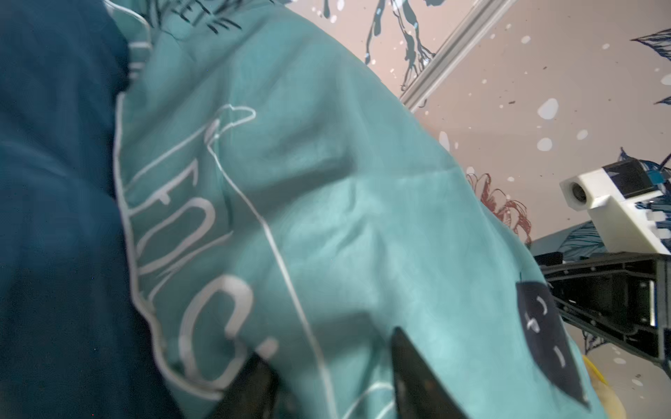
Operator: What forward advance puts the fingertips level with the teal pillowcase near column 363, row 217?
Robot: Approximately 3.0 centimeters
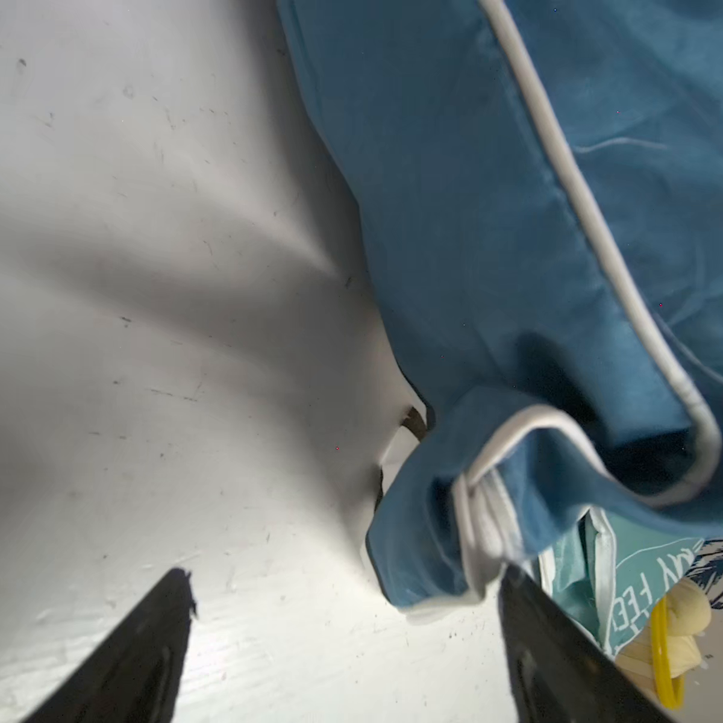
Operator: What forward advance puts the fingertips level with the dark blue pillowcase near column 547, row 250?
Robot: Approximately 2.3 centimeters
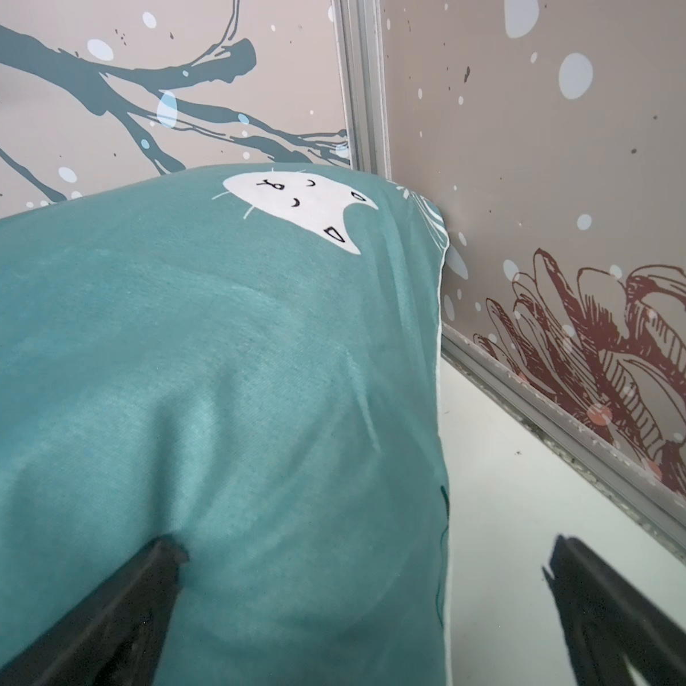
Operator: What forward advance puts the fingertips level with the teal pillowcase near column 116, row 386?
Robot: Approximately 2.0 centimeters
